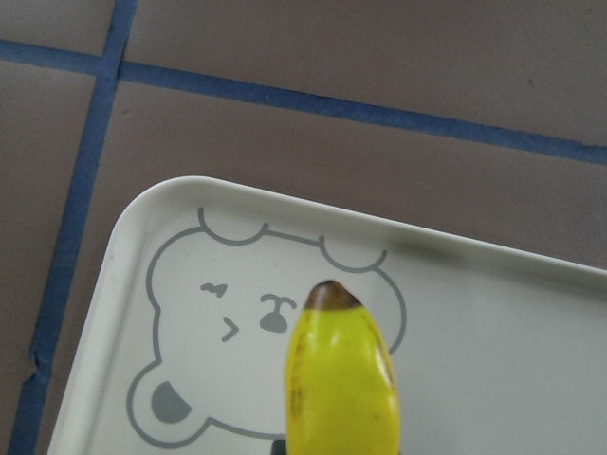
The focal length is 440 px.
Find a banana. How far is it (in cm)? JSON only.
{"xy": [342, 409], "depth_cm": 12.7}
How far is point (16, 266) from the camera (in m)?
0.184
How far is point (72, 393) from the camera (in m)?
0.170
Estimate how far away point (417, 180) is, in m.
0.208
